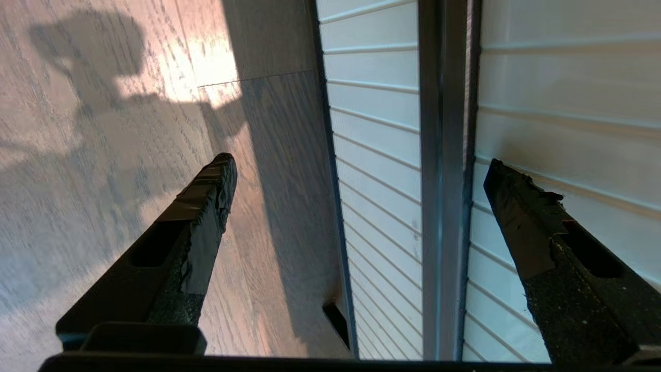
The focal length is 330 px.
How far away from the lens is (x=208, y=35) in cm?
31.4

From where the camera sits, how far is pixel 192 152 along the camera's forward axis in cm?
34.2

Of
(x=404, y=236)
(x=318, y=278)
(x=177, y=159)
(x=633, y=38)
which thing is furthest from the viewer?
(x=318, y=278)

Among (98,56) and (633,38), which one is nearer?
(633,38)

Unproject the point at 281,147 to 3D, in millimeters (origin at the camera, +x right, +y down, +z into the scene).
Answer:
(-56, -45, 376)

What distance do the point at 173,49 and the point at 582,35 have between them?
317mm

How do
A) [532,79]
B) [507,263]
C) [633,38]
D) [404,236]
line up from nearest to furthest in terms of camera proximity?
[633,38] → [532,79] → [507,263] → [404,236]

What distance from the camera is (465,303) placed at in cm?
16.6

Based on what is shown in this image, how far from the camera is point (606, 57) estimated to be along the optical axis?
0.284 ft

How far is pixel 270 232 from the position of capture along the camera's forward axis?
1.334ft

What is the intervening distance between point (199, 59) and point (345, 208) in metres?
0.199

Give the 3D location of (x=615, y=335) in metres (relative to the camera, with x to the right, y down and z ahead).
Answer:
(0.055, 0.028, 0.063)

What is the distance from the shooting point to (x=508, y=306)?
14.1cm

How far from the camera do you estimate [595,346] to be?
0.068 m

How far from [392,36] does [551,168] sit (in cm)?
9.8

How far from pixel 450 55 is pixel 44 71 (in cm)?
32.4

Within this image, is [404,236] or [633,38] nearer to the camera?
[633,38]

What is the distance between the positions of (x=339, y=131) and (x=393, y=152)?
0.251 ft

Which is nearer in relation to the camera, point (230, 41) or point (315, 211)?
point (230, 41)

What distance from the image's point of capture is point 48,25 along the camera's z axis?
0.267 metres

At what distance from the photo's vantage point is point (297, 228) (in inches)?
16.49

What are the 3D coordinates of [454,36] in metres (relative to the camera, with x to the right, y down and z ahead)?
(0.046, -0.056, 0.123)

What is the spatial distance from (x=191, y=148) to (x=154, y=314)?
304 millimetres
